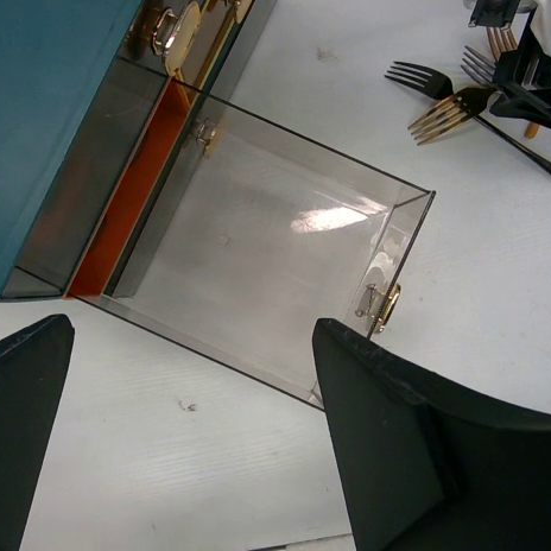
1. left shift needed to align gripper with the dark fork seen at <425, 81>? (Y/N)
N.
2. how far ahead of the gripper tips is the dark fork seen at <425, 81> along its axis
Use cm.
32.0 cm.
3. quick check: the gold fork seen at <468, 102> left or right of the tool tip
Right.
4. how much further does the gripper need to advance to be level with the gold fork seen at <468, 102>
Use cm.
30.0 cm.
